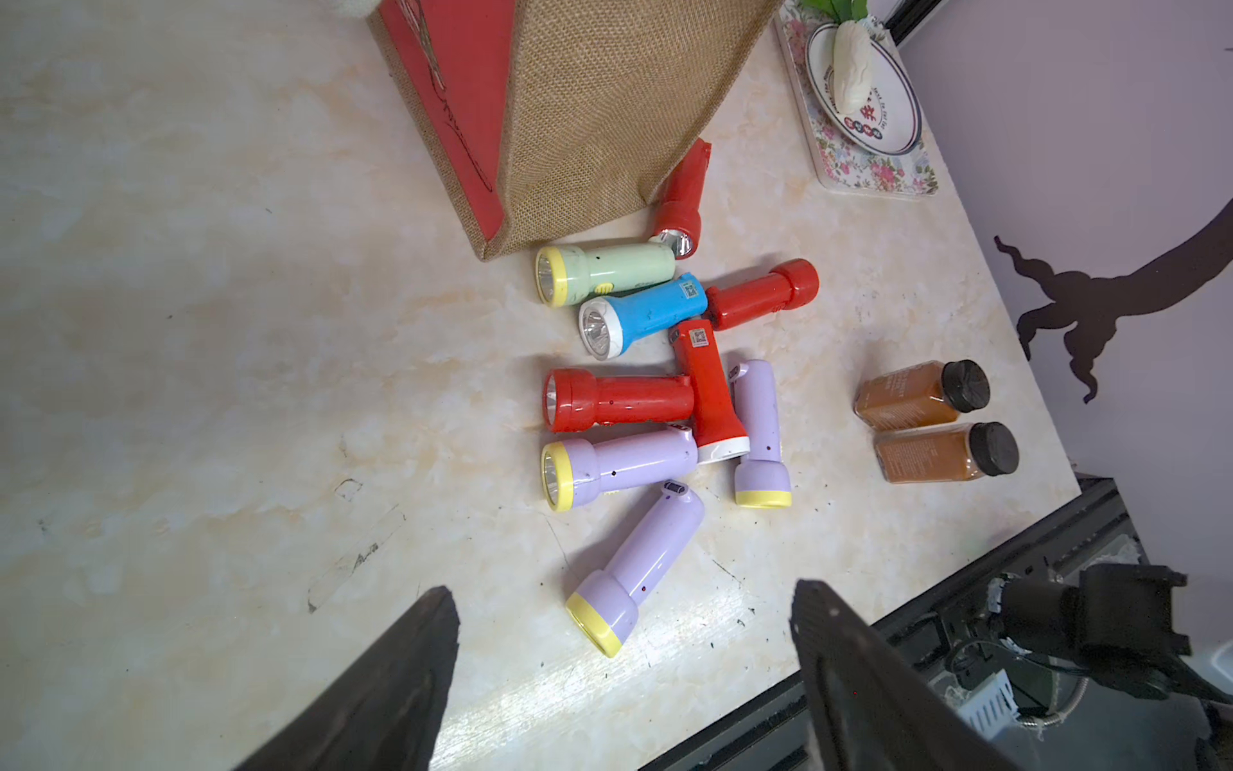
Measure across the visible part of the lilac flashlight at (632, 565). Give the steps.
True size: about 12.0 cm
Endpoints: (587, 635), (684, 485)
Size in pixels = sqrt((684 - 587)^2 + (635 - 485)^2) = 179 px
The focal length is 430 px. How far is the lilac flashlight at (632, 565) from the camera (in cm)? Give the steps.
Depth = focal length * true size / size in pixels = 430 * 12.0 / 179 = 28.8 cm
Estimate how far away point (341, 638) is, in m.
0.263
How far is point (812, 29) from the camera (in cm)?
59.9
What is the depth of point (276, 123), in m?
0.321
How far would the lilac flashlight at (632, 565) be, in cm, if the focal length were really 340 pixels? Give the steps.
Depth = focal length * true size / size in pixels = 340 * 12.0 / 179 = 22.8 cm
